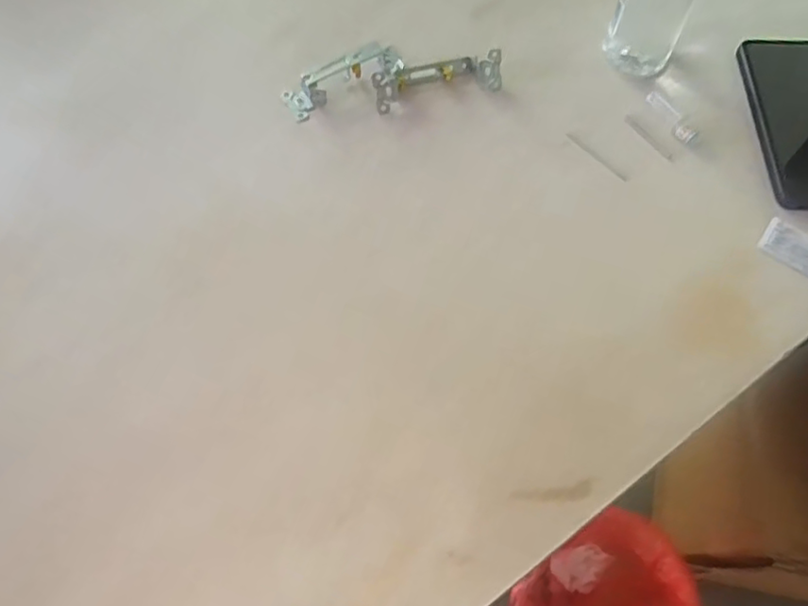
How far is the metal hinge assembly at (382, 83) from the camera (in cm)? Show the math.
Opposite edges: (282, 94), (501, 75)
Actual size ≈ 17.8 cm
Size in pixels = √((501 − 282)² + (94 − 75)²) = 220 px
Focal length ≈ 600 px
Distance = focal length × actual size ÷ size in pixels = 600 × 17.8 ÷ 220 = 48.5 cm
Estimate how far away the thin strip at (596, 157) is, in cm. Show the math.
Opposite edges: (567, 133), (626, 180)
Actual size ≈ 5.9 cm
Size in pixels = √((626 − 567)² + (180 − 133)²) = 75 px
Distance = focal length × actual size ÷ size in pixels = 600 × 5.9 ÷ 75 = 47.2 cm
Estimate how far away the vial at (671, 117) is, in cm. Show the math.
Opposite edges: (651, 91), (692, 141)
Actual size ≈ 5.2 cm
Size in pixels = √((692 − 651)² + (141 − 91)²) = 65 px
Distance = focal length × actual size ÷ size in pixels = 600 × 5.2 ÷ 65 = 48.0 cm
